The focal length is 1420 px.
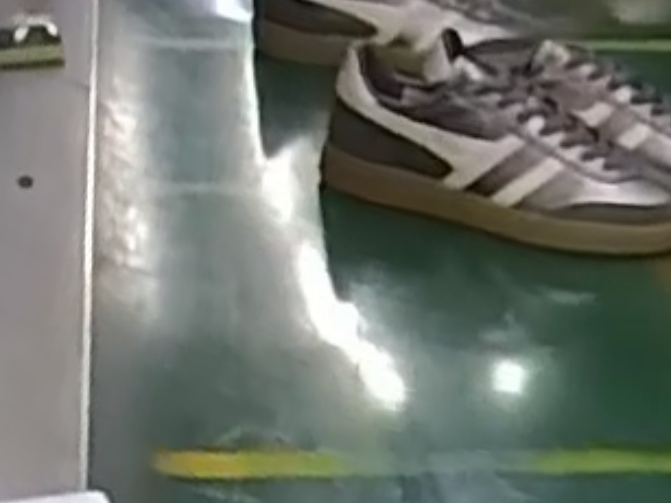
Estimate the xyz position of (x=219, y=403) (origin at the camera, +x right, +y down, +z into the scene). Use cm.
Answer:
(-6.1, 8.0, 75.3)

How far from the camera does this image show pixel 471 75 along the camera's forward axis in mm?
934

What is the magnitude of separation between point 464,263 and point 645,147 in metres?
0.144

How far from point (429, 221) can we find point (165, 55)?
47.5 centimetres

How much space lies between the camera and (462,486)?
691 millimetres

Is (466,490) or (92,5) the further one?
(92,5)

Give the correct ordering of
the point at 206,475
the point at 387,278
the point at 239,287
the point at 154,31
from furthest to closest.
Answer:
the point at 154,31 > the point at 387,278 > the point at 239,287 > the point at 206,475

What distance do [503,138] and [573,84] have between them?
3.22 inches

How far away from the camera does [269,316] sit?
2.812ft

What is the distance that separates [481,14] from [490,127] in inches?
13.83

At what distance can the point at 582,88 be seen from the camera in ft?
3.211

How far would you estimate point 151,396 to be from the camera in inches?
30.82

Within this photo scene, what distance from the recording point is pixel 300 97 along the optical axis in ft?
3.802

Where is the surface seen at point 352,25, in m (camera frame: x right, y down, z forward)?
(0.014, -0.183, 1.154)

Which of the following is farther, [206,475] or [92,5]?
[92,5]

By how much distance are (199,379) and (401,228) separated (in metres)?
0.249

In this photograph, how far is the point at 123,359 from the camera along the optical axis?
32.38 inches

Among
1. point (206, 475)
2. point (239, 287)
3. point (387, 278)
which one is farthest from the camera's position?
point (387, 278)

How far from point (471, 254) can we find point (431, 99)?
0.107 metres

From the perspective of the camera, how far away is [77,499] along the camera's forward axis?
1.915 feet

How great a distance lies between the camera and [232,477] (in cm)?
67.2

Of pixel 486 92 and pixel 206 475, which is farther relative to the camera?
pixel 486 92

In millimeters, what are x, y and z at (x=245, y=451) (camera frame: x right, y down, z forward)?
(-43, 95, 681)
